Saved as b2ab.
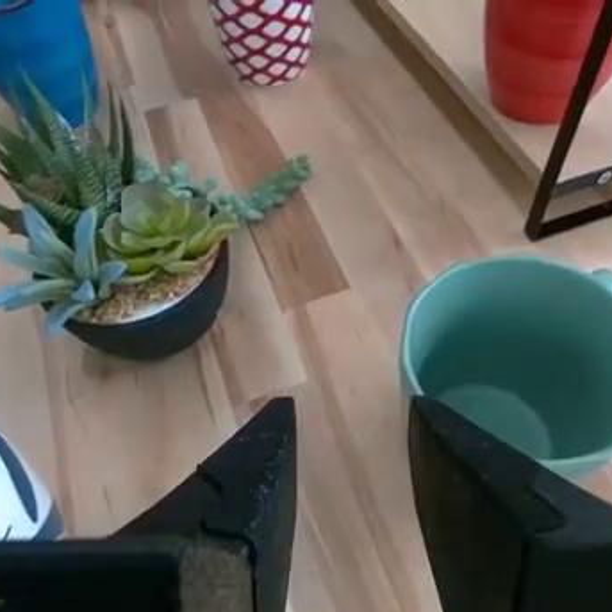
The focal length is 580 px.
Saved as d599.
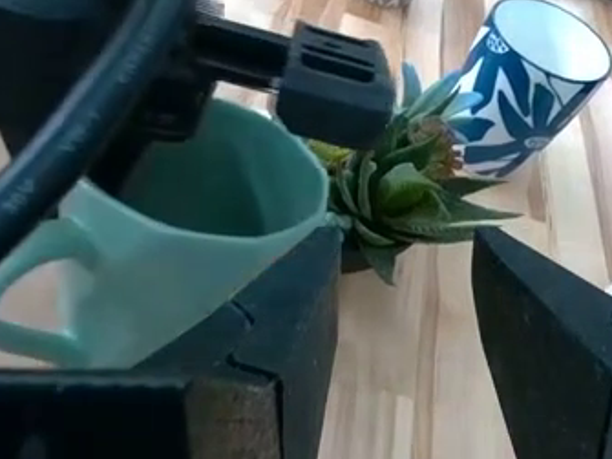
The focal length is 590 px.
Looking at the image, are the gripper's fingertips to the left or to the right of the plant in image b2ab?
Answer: right
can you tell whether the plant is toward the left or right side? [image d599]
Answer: right
